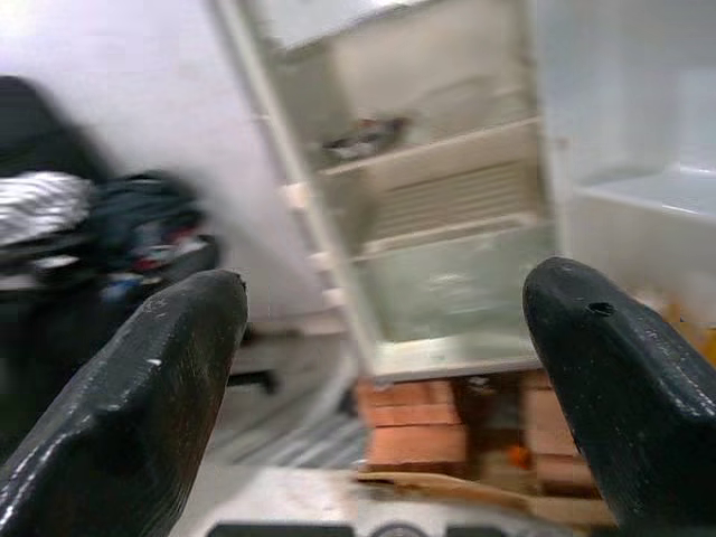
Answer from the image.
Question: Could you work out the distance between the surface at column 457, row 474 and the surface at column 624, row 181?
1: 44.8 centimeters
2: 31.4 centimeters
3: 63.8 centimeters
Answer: 3

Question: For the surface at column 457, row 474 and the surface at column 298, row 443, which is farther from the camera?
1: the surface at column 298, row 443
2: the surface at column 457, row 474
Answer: 1

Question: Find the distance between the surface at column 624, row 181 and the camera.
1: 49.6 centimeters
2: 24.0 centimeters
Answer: 1

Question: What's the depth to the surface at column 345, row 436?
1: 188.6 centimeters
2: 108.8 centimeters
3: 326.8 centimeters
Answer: 2

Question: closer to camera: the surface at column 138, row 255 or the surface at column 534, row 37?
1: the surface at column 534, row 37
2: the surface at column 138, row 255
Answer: 1

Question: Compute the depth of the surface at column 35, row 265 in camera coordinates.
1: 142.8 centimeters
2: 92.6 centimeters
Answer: 2

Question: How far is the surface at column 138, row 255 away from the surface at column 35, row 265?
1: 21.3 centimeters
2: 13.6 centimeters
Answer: 1

